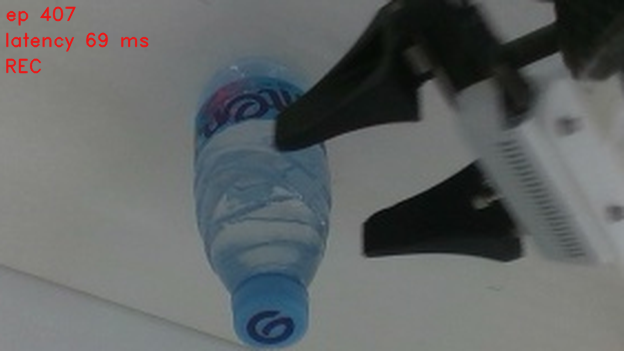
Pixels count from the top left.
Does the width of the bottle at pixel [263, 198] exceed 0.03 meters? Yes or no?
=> yes
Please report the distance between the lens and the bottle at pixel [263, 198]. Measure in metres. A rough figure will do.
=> approximately 0.43 meters
